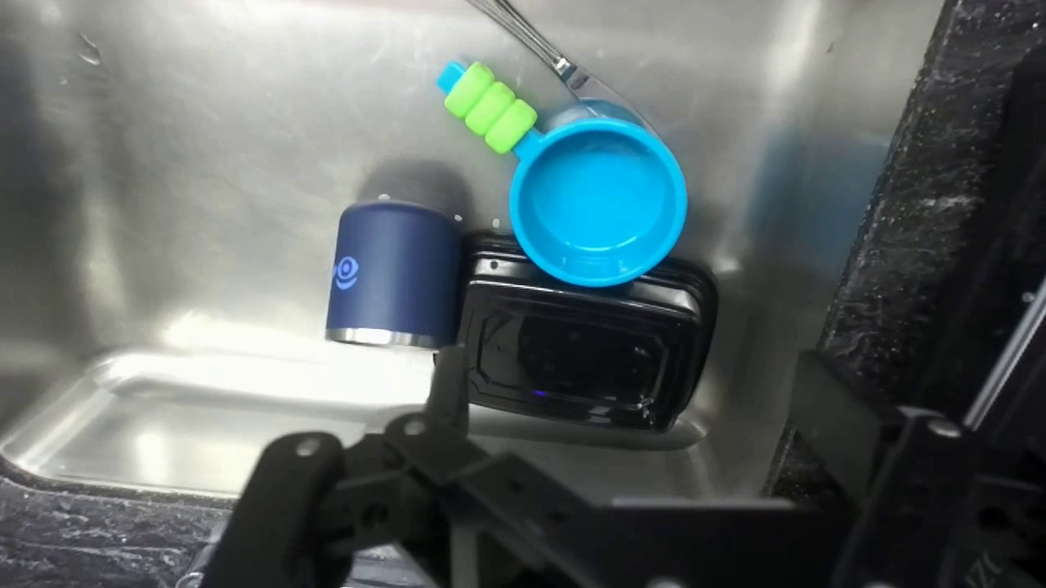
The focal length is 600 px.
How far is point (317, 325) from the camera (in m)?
0.509
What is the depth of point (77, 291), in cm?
49.5
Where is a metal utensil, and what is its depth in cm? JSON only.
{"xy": [523, 33], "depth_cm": 39.1}
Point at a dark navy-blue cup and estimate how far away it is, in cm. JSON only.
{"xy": [396, 273], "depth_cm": 39.3}
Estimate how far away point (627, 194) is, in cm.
44.2
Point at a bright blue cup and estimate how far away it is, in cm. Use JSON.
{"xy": [599, 203], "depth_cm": 44.7}
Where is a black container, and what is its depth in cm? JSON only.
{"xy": [572, 352], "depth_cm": 44.6}
